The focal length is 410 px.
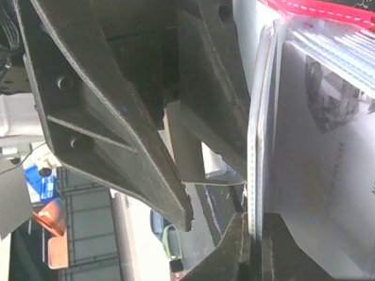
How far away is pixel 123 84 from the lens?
162 mm

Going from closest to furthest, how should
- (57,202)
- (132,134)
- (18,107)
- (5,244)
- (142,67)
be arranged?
(132,134)
(142,67)
(18,107)
(57,202)
(5,244)

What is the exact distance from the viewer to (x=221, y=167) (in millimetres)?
280

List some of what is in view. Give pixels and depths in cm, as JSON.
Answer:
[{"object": "silver-grey card", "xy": [355, 164], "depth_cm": 10.6}]

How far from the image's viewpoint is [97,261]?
2740 millimetres

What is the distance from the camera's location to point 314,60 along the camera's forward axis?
111 millimetres

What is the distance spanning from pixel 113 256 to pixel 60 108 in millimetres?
2701

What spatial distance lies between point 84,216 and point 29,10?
2.880m

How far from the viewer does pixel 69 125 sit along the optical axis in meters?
0.185

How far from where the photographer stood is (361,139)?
0.102 meters

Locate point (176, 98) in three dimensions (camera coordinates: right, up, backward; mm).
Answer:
(-4, 22, -225)

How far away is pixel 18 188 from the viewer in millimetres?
1272

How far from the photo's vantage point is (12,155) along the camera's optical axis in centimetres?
120.4

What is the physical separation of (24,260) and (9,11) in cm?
329.7

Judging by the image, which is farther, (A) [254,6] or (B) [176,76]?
(B) [176,76]

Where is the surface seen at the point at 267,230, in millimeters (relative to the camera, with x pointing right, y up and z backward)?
(21, -24, -106)

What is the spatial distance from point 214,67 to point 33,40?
0.071 meters

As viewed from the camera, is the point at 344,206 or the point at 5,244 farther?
the point at 5,244
